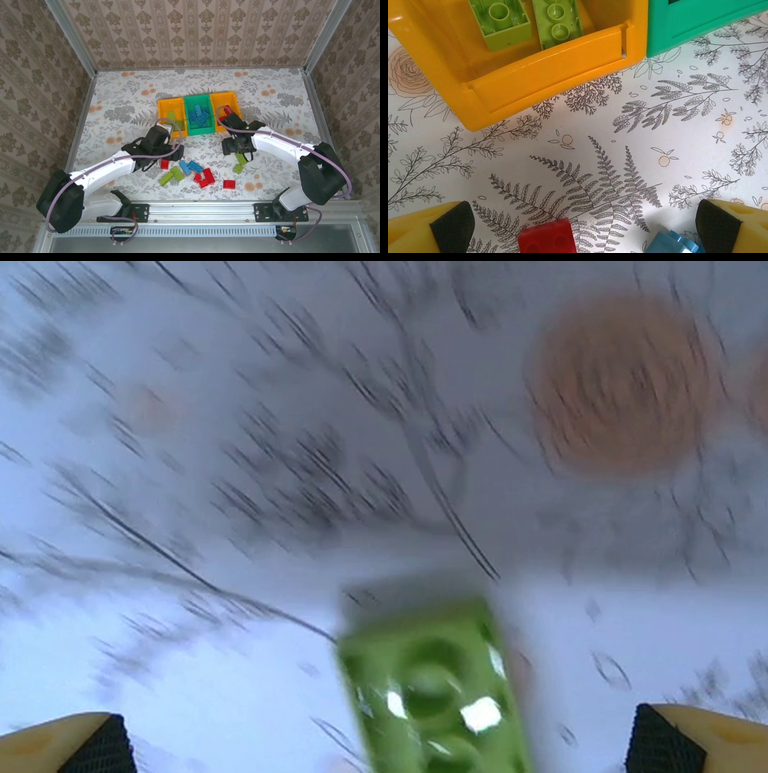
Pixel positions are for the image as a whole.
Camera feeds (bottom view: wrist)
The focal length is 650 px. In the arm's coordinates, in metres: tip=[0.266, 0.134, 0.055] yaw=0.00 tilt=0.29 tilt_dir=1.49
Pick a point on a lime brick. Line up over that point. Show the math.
Lime brick: pixel (449, 751)
Going straight down, the gripper lands at: (374, 644)
Gap right in the image: about 0.015 m
Gap up in the image: about -0.024 m
Image right, in the arm's axes = (cos(yaw), sin(yaw)) = (cos(0.00), sin(0.00)) = (1.000, 0.000)
Image up, in the arm's axes = (-sin(yaw), cos(yaw)) = (0.000, 1.000)
Move = gap right * image right + gap up * image up = 0.015 * (1.000, 0.000) + (-0.024) * (0.000, 1.000) = (0.015, -0.024) m
Goal = tip + move = (0.266, 0.134) + (0.015, -0.024) = (0.281, 0.110) m
Length of the move = sqrt(0.015^2 + (-0.024)^2) = 0.028 m
Lined up already (within 0.02 m)? 0.028 >= 0.02, so no
